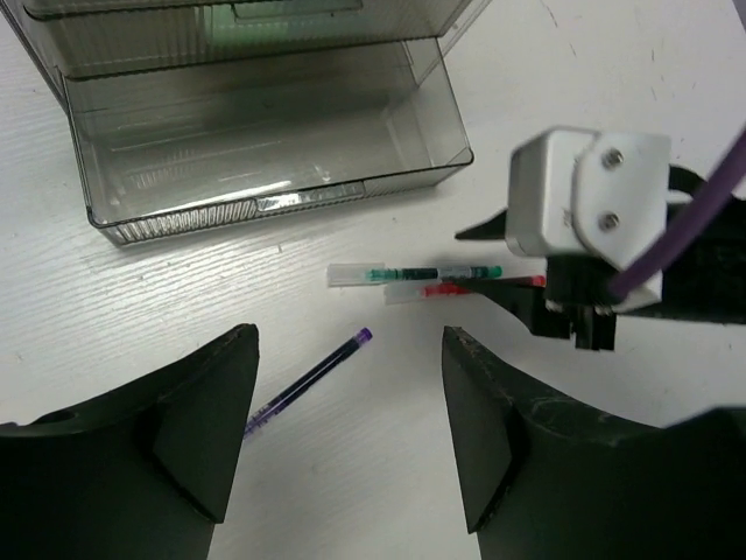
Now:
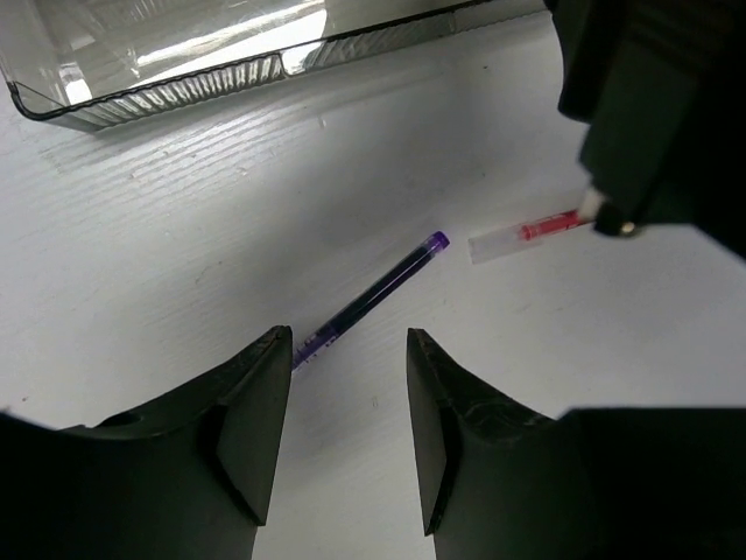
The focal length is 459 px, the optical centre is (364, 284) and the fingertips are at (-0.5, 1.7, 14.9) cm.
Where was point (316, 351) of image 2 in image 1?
[267, 418]
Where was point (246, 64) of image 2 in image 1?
[233, 204]
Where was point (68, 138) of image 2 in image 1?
[102, 249]
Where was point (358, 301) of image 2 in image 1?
[302, 379]
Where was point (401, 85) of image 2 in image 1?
[335, 228]
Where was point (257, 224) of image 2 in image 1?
[227, 317]
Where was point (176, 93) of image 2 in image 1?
[185, 221]
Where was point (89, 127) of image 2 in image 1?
[121, 241]
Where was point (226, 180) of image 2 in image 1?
[209, 284]
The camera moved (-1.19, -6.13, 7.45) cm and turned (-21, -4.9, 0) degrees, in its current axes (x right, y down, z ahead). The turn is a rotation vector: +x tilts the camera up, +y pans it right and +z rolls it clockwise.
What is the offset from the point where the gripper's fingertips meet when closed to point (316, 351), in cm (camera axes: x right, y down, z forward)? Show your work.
Match in image 1: (267, 418)
Lens distortion: small
Without the rotation = (267, 418) rotated by (21, 4.9, 0) degrees = (311, 245)
Parallax in y = 245 - 351 = -106 px
Pixels from centre = 245 - 284 = -39 px
Depth = (focal length · move down - pixels from centre · move ahead) / parallax = (459 · (-6.13) - (-39) · 7.45) / (-106) = (-2813.67 - (-290.55)) / (-106) = -2523.12 / (-106) = 23.8 cm
Right of the camera = (x - centre x) · depth / focal length = (316 - 364) · 23.8 / 459 = -2.5 cm
Down from the camera = (y - centre y) · depth / focal length = (351 - 284) · 23.8 / 459 = 3.5 cm
Offset = (right, down, depth) - fingertips = (-2.5, 3.5, 23.8) - (-0.5, 1.7, 14.9) = (-2.0, 1.8, 8.9) cm
Between the fingers? no
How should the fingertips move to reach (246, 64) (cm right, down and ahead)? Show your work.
Match in image 1: (233, 204)
Lens distortion: small
Without the rotation = (233, 204) rotated by (21, 4.9, 0) degrees = (259, 14)
Parallax in y = 14 - 64 = -50 px
Pixels from centre = 14 - 284 = -270 px
Depth = (focal length · move down - pixels from centre · move ahead) / parallax = (459 · (-6.13) - (-270) · 7.45) / (-50) = (-2813.67 - (-2011.5)) / (-50) = -802.17 / (-50) = 16.0 cm
Right of the camera = (x - centre x) · depth / focal length = (246 - 364) · 16.0 / 459 = -4.1 cm
Down from the camera = (y - centre y) · depth / focal length = (64 - 284) · 16.0 / 459 = -7.7 cm
Offset = (right, down, depth) - fingertips = (-4.1, -7.7, 16.0) - (-0.5, 1.7, 14.9) = (-3.6, -9.4, 1.1) cm
Between the fingers? no
